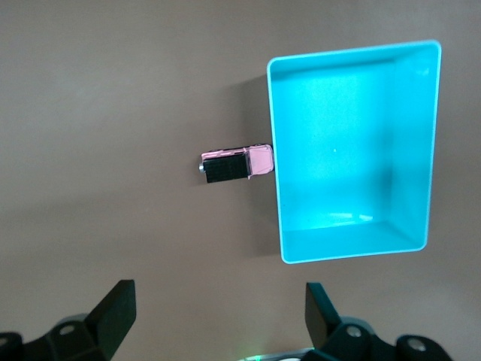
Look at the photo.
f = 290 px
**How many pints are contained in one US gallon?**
Eight pints.

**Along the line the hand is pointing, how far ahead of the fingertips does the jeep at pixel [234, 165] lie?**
Roughly 13.5 inches.

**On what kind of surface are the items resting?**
They rest on a plain, smooth, greyish-brown surface.

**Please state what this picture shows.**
The picture shows a small pink and black toy vehicle beside an empty bright blue bin, with dark gripper fingers visible at the bottom edge.

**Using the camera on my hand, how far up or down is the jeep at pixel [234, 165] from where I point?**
1.9 inches up relative to the gripper axis.

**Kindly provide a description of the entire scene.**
A bright blue rectangular bin with nothing inside stands on a plain greyish-brown surface, and a small pink and black toy vehicle lies directly to its left. Two dark gripper fingers extend into view from the lower corners. Part of a shiny object with a greenish edge is visible between them at the bottom of the frame.

